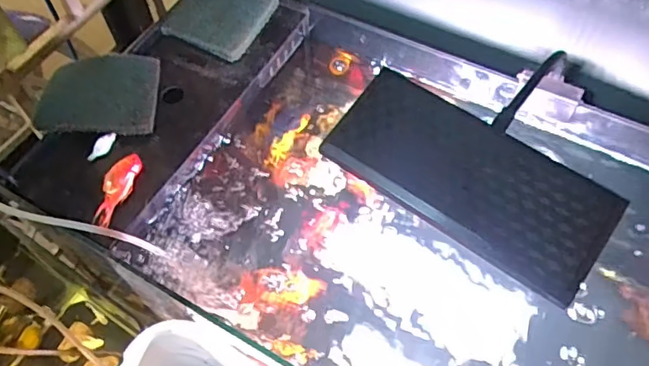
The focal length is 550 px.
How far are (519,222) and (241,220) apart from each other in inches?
8.72

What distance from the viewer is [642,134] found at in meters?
0.461

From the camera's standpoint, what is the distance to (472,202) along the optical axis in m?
0.344

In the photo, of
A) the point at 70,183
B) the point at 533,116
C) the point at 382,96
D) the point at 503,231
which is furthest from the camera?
the point at 533,116

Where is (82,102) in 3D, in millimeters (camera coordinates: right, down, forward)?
(-211, -70, 466)

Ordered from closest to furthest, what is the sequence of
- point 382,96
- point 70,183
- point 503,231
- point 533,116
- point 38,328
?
point 503,231 < point 382,96 < point 70,183 < point 533,116 < point 38,328

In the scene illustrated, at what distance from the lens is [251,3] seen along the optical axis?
20.76 inches

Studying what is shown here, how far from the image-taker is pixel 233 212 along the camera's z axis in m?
0.459

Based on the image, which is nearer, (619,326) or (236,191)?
(236,191)

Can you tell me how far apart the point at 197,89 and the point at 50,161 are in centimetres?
14.3

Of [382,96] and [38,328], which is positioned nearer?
[382,96]

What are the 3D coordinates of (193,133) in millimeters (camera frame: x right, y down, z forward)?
(-117, -44, 480)

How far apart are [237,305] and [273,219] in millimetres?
77

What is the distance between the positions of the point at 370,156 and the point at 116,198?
0.683 ft

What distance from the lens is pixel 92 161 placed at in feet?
1.483

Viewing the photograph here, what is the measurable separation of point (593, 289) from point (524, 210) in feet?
0.866

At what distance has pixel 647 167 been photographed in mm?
476

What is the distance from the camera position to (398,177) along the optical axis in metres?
0.355

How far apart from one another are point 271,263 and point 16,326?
0.307m

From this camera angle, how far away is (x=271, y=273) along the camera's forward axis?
43.0 cm

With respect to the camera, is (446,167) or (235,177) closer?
(446,167)

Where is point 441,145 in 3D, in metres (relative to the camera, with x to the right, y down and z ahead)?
(0.076, -0.024, 0.360)

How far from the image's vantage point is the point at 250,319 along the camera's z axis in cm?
41.0
